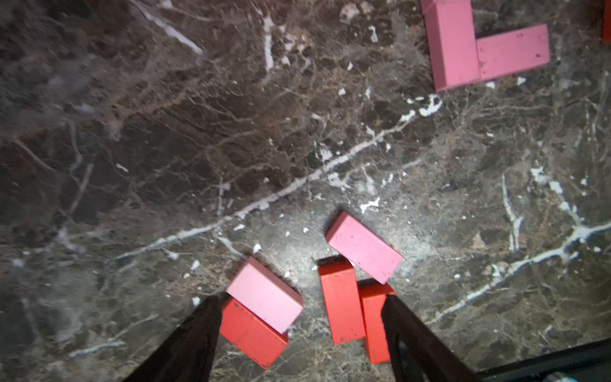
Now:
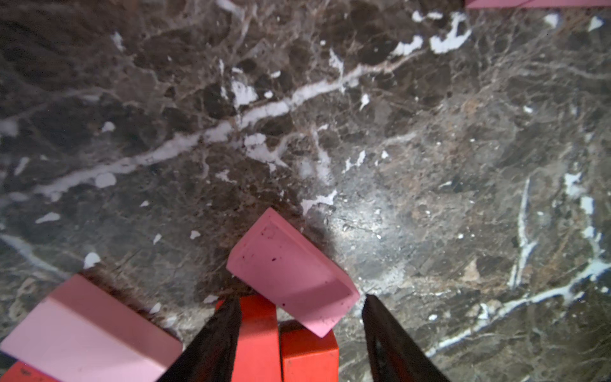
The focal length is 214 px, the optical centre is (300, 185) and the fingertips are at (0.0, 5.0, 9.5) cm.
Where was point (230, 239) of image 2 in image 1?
[323, 231]
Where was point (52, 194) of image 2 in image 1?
[241, 215]
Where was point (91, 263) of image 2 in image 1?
[257, 249]
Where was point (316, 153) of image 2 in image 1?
[365, 178]
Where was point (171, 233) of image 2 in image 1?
[294, 230]
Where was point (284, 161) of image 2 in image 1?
[348, 185]
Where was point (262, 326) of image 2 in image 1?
[347, 277]
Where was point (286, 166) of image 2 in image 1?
[350, 187]
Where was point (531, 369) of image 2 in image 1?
[552, 319]
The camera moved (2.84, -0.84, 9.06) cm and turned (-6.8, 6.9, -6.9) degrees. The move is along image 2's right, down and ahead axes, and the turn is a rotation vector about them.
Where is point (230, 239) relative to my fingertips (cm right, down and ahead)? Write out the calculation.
Same point in image 1: (323, 231)
Lens distortion: small
Without the rotation = (323, 231) rotated by (6.8, -6.9, 6.9) degrees = (293, 206)
Shift in x = 293 - 230 = 63 px
Pixels from centre = 293 - 300 = -7 px
Depth = (focal length * move right - pixels from centre * move ahead) / shift = (214 * 2.84 - (-7) * 9.06) / 63 = (607.76 - (-63.42)) / 63 = 671.18 / 63 = 10.7 cm
Right of the camera = (x - centre x) * depth / focal length = (230 - 300) * 10.7 / 214 = -3.5 cm
Down from the camera = (y - centre y) * depth / focal length = (239 - 185) * 10.7 / 214 = 2.7 cm
Offset = (right, down, depth) - fingertips = (-3.5, 2.7, 10.7) - (0.0, 5.0, 9.5) = (-3.5, -2.3, 1.2) cm
Would closing now pinch that exact spot? no
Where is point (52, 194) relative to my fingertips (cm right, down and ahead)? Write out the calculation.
Same point in image 1: (241, 215)
Lens distortion: small
Without the rotation = (241, 215) rotated by (6.8, -6.9, 6.9) degrees = (211, 181)
Shift in x = 211 - 52 = 159 px
Pixels from centre = 211 - 300 = -89 px
Depth = (focal length * move right - pixels from centre * move ahead) / shift = (214 * 2.84 - (-89) * 9.06) / 159 = (607.76 - (-806.34)) / 159 = 1414.1 / 159 = 8.9 cm
Right of the camera = (x - centre x) * depth / focal length = (52 - 300) * 8.9 / 214 = -10.3 cm
Down from the camera = (y - centre y) * depth / focal length = (194 - 185) * 8.9 / 214 = 0.4 cm
Offset = (right, down, depth) - fingertips = (-10.3, 0.4, 8.9) - (0.0, 5.0, 9.5) = (-10.3, -4.6, -0.6) cm
Would closing now pinch that exact spot? no
